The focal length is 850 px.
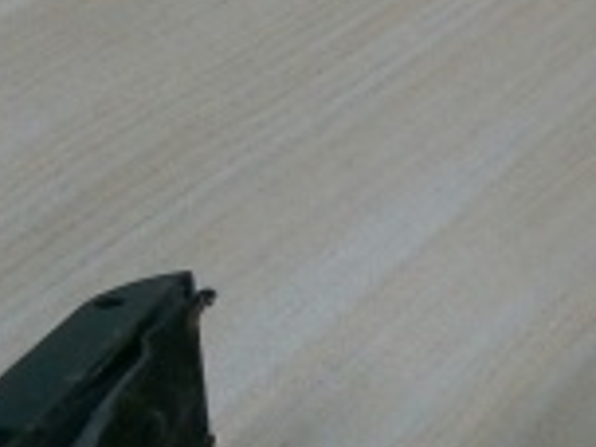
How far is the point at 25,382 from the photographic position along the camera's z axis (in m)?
0.074

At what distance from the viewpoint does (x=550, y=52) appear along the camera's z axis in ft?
0.526

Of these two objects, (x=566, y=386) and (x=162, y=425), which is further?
(x=566, y=386)

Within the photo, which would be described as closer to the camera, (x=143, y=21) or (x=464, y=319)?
(x=464, y=319)

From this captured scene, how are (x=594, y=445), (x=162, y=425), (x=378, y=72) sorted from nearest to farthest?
(x=162, y=425) → (x=594, y=445) → (x=378, y=72)

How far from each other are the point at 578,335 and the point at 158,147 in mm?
75

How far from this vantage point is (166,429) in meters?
0.085

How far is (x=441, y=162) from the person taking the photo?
14.7 centimetres

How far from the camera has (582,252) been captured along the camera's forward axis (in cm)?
13.7

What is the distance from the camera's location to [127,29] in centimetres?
16.1

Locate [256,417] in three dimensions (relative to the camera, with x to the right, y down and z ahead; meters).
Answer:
(-0.005, 0.028, 0.124)

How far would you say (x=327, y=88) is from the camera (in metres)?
0.155

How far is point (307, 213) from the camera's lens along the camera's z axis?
0.141 m

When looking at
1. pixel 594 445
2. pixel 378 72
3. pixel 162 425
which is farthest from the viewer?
pixel 378 72

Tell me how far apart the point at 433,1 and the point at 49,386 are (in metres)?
0.119

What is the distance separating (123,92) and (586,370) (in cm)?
9.0

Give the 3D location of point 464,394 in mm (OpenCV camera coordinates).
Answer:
(25, 26, 125)

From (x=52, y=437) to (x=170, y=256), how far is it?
0.228 feet

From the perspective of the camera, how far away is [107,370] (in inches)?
3.07

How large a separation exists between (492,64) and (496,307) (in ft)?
0.167

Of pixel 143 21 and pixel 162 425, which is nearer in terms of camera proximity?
pixel 162 425

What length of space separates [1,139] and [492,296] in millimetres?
83

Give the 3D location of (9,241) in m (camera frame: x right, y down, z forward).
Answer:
(-0.042, 0.003, 0.139)
